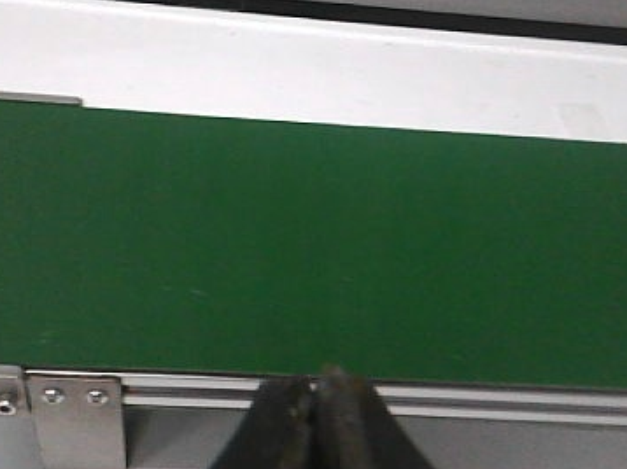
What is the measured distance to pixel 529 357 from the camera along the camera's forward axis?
0.339m

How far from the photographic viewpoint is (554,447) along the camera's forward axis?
0.393 m

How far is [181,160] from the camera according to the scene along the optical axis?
0.395 metres

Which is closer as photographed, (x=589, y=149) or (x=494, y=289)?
(x=494, y=289)

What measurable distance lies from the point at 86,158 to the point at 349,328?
5.70 inches

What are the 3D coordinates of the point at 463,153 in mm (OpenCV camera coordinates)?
(73, -40, 421)

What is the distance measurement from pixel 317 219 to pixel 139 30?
10.27 inches

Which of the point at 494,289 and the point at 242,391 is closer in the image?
the point at 242,391

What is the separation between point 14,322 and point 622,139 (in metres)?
0.401

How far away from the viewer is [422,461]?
3.68 inches

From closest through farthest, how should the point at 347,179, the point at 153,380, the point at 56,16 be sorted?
1. the point at 153,380
2. the point at 347,179
3. the point at 56,16

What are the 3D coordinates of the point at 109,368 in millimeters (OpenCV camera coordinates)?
(-74, 49, 313)

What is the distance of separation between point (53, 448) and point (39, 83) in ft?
0.863

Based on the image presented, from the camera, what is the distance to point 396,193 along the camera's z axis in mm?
396

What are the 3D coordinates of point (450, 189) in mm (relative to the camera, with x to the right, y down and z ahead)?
(64, -21, 402)

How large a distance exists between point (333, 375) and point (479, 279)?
0.257 m

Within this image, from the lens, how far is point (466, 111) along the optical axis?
55.8 cm

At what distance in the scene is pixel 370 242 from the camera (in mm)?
373

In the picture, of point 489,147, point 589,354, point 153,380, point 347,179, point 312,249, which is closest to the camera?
point 153,380

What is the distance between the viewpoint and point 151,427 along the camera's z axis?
37.6 centimetres

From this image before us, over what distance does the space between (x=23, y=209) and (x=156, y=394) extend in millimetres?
103

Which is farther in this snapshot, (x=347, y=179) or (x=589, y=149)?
(x=589, y=149)

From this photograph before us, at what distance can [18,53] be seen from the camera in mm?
542
